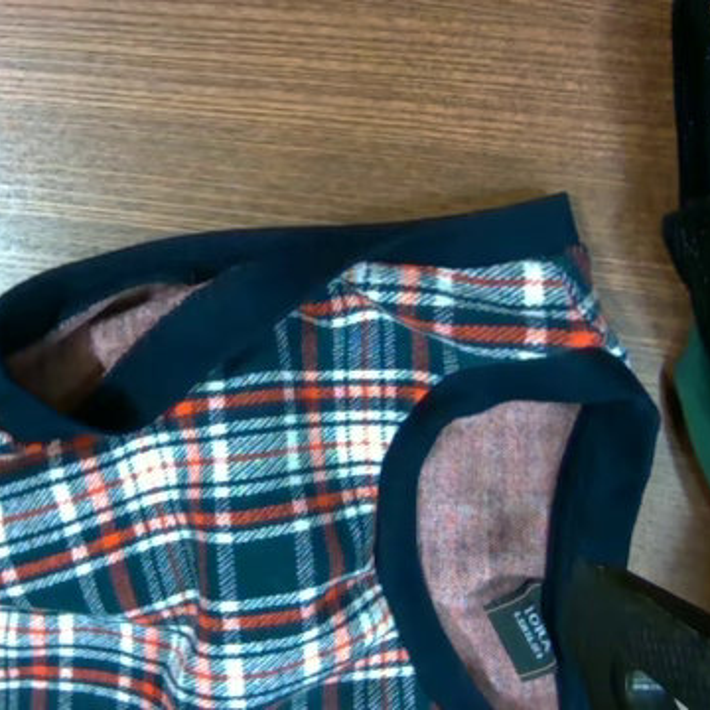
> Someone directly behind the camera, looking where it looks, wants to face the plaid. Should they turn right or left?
left
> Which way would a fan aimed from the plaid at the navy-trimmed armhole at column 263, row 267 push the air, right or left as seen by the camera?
right
